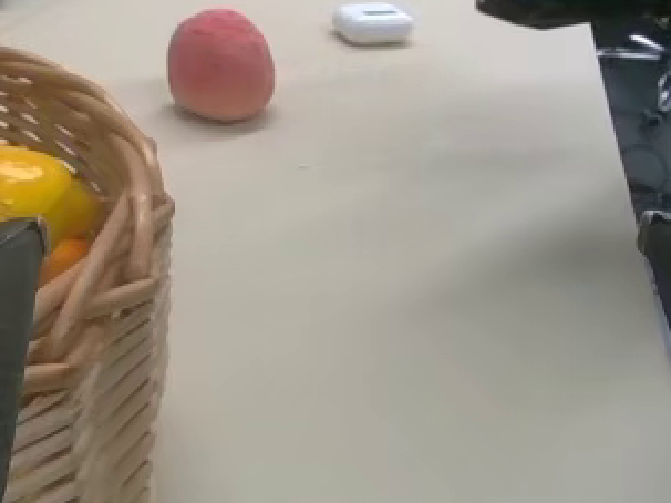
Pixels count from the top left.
In the depth comparison of the small white case located at <375, 25> and the point at <47, 131>, the closer one is the point at <47, 131>.
The point at <406, 54> appears at a camera distance of 0.625 metres.
Of the point at <118, 453> and the point at <5, 78>, the more remote from the camera is the point at <5, 78>.
The point at <519, 495> is at a depth of 0.281 metres.
From the lens, the point at <45, 111> is about 0.265 metres away.
